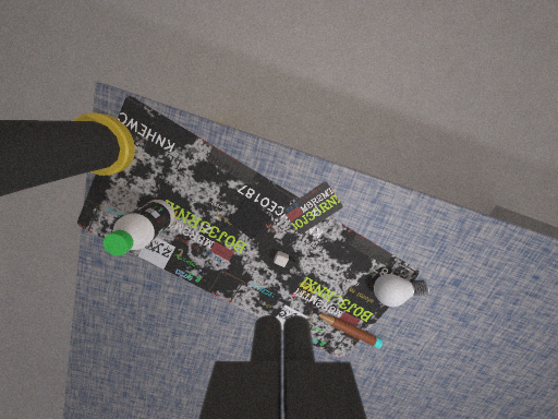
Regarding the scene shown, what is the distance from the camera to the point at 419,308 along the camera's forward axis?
0.481 metres

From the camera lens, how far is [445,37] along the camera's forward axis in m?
1.000

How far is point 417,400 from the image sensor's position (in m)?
0.555

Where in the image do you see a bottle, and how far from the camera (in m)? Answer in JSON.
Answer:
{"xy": [138, 227], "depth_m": 0.338}

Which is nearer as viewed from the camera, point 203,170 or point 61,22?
point 203,170

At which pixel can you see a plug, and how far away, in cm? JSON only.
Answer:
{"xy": [283, 260], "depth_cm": 43.1}

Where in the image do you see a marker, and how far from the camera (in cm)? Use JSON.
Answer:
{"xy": [351, 330], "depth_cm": 47.7}

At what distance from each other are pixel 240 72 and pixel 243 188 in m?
0.829

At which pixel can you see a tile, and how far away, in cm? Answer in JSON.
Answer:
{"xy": [250, 218], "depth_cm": 42.5}

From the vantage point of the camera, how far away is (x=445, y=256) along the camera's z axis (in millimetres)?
448

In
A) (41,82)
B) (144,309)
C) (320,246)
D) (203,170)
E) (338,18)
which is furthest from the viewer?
(41,82)

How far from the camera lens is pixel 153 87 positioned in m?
1.068

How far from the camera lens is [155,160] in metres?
0.402

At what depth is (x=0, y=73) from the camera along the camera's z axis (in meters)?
1.058

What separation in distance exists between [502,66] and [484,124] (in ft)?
0.740

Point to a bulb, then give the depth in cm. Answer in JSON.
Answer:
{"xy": [398, 289], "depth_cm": 41.2}

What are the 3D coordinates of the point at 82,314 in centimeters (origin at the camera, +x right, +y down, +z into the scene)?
(-38.1, 20.4, 49.5)

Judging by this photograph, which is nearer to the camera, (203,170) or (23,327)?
(203,170)

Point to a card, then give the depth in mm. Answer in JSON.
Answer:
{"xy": [313, 207], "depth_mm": 421}

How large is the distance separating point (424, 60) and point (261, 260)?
3.559 feet

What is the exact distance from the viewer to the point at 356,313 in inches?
19.13

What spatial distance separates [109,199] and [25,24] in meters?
1.162

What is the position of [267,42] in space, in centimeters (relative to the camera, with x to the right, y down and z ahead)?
(-4.5, -66.2, 101.2)
